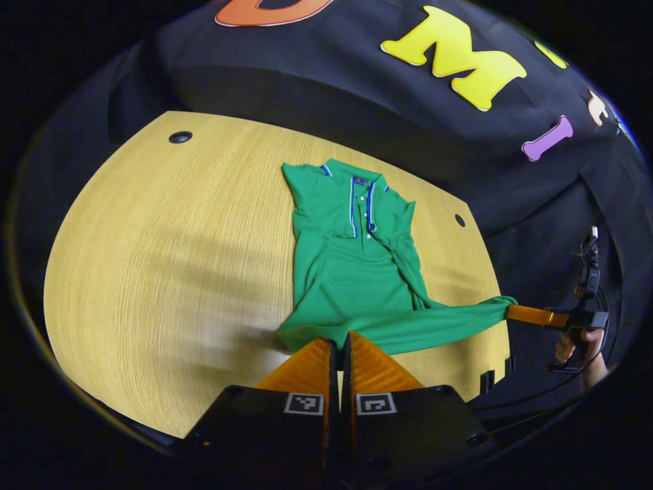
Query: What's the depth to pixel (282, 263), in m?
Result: ~0.293 m.
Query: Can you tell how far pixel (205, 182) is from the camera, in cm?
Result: ~31.1 cm.
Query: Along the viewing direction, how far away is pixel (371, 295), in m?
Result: ~0.313 m.
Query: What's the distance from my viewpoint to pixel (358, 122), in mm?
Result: ~464 mm.
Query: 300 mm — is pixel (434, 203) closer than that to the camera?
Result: No.
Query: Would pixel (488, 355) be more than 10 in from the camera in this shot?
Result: Yes.
